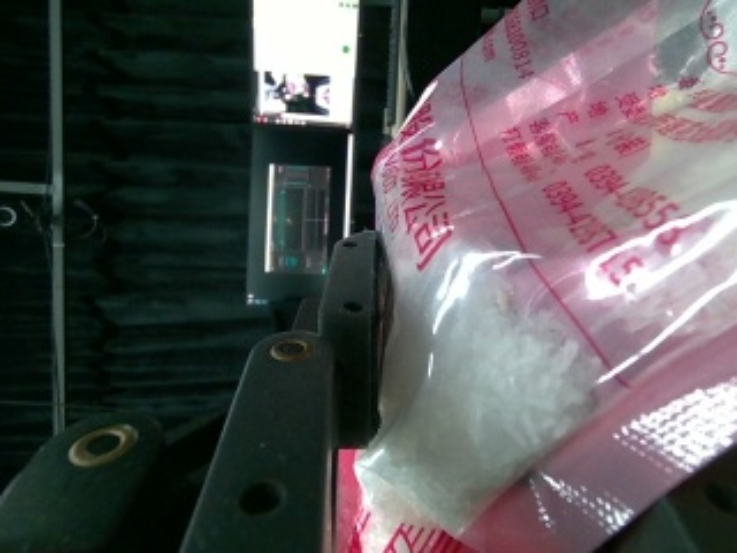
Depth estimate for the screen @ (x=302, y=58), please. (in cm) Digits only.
188.9
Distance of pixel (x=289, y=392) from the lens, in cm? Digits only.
7.0
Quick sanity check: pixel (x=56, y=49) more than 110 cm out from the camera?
yes
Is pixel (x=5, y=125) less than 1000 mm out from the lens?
no
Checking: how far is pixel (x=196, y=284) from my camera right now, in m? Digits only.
2.269
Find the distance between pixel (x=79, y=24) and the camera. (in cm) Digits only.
216.0
